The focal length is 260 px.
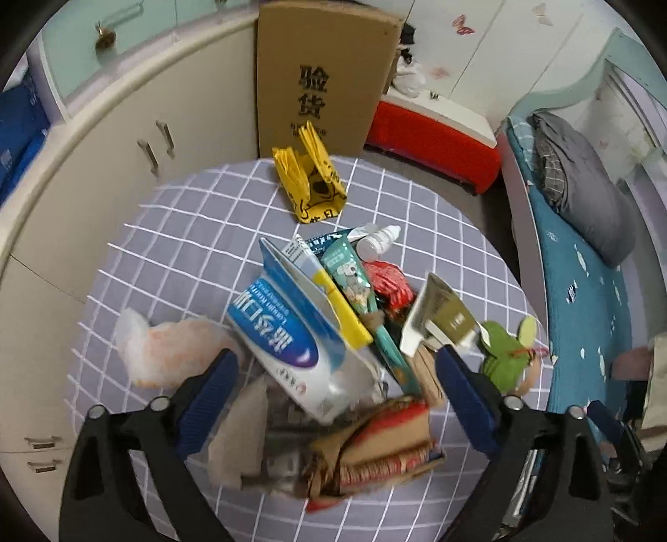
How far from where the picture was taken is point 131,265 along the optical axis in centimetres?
21.2

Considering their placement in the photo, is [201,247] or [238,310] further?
[201,247]

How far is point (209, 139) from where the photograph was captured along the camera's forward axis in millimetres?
652

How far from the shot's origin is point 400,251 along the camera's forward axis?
0.889 ft

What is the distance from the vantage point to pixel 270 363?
6.78 inches

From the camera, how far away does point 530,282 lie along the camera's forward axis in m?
0.788

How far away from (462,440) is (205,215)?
36.4cm

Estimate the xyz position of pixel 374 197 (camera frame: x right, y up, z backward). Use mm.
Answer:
(46, 96, -292)

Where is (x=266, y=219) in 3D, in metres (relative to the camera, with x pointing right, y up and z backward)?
(-0.073, 0.062, -0.258)

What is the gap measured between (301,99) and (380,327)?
2.930 feet

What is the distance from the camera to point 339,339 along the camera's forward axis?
163 millimetres

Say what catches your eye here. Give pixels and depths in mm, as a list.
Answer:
- grey checked cloth-covered counter (200,234): 239 mm

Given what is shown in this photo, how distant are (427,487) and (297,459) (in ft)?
0.457

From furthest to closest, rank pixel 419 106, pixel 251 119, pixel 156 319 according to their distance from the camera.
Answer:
pixel 419 106 > pixel 251 119 > pixel 156 319

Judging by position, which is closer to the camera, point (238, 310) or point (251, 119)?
point (238, 310)

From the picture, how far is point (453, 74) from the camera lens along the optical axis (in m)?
0.982

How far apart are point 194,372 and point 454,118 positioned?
4.652 feet

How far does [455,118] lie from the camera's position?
40.17 inches
